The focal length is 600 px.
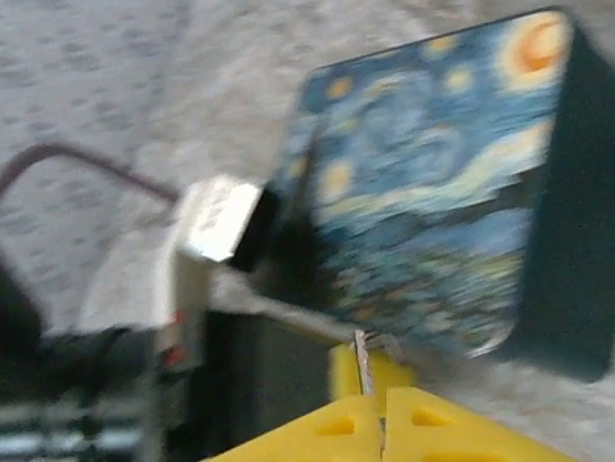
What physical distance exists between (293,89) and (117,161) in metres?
0.417

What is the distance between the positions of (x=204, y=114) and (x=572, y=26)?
1.694 ft

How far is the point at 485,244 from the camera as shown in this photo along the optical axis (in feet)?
0.627

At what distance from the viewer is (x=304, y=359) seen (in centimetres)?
24.0

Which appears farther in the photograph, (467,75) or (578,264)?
(467,75)

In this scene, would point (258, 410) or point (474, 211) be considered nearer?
point (474, 211)

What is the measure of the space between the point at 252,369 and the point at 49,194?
650mm

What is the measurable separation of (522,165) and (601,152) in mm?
41

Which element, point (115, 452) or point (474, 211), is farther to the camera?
point (115, 452)

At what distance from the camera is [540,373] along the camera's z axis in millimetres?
248

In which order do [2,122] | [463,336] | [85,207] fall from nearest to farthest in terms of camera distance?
1. [463,336]
2. [2,122]
3. [85,207]

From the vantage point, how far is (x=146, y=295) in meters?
0.621

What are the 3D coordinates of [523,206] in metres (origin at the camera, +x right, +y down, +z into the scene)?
(0.068, -0.008, 0.183)

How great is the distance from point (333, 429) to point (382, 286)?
147mm

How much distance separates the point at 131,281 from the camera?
0.665 meters

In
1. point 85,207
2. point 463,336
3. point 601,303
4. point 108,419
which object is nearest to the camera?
point 463,336

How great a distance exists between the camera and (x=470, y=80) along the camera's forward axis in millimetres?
218

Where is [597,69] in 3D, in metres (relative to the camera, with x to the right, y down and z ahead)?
(0.102, -0.057, 0.198)

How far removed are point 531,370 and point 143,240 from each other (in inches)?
20.01

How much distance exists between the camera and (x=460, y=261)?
19.8 centimetres

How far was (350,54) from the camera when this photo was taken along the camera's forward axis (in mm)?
456

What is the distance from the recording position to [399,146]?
0.792 feet

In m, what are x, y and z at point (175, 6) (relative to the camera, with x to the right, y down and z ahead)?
(-0.193, -0.330, 0.888)
